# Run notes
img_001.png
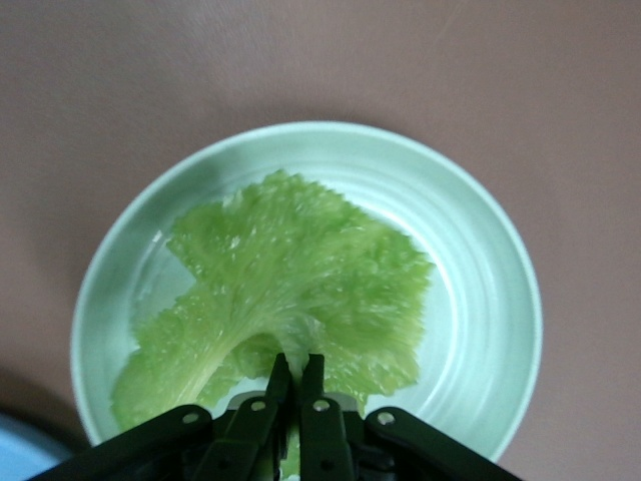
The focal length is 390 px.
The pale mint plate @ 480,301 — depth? about 17.3 centimeters
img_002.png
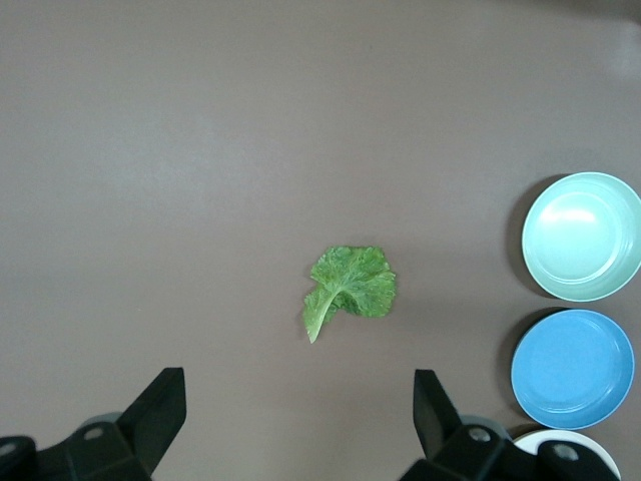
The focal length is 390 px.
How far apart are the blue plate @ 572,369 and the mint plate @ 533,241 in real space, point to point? about 22.6 centimeters
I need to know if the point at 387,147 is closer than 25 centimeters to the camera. no
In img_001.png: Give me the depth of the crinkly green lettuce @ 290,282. about 15.1 centimeters
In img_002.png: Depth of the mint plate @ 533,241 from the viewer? about 59.9 centimeters
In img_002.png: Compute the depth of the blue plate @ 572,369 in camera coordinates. about 62.7 centimeters
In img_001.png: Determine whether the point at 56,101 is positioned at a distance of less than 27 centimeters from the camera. yes
